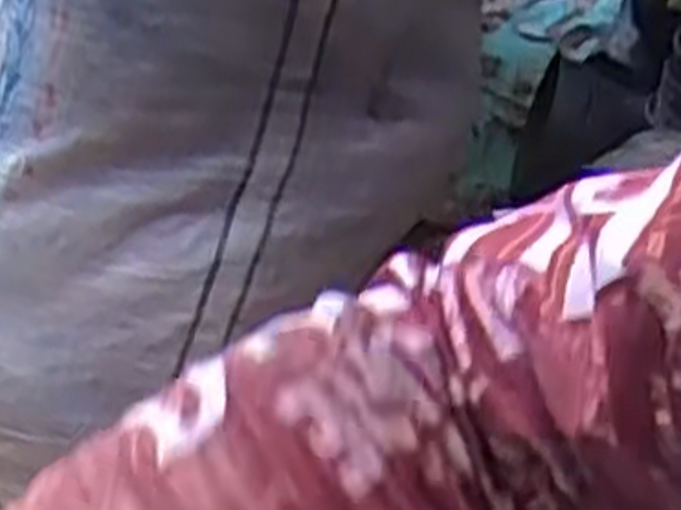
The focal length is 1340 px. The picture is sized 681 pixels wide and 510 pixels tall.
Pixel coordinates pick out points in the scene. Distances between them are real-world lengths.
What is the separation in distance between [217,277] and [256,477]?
491 mm

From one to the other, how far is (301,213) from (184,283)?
8.7 cm

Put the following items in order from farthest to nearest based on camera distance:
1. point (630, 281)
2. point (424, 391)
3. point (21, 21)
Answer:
point (21, 21), point (424, 391), point (630, 281)

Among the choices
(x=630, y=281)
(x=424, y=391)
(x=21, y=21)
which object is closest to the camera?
(x=630, y=281)

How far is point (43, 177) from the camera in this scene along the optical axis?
30.77 inches

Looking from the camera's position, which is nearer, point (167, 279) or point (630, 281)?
point (630, 281)

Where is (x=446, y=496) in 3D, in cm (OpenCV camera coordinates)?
(2.5, 5.8, 31.9)

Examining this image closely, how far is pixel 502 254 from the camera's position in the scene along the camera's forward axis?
34.2 centimetres

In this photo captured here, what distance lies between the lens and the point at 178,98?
79.8cm

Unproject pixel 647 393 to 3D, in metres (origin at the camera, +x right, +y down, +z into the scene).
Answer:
(0.066, 0.030, 0.293)

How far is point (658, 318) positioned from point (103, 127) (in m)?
0.543

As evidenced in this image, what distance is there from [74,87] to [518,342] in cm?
50.2

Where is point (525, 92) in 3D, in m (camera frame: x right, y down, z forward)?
(0.160, -0.140, 1.174)

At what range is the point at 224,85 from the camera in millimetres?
802

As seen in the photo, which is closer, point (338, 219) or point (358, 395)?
point (358, 395)

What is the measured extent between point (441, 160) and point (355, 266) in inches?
4.68

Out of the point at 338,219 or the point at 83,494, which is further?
the point at 338,219

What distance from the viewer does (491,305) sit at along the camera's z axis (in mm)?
328

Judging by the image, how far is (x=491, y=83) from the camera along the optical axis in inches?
45.37

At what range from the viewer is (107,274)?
0.788 m

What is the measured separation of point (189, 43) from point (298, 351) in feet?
1.585

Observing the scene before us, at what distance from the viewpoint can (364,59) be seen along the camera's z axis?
805 millimetres

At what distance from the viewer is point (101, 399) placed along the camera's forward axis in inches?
31.32
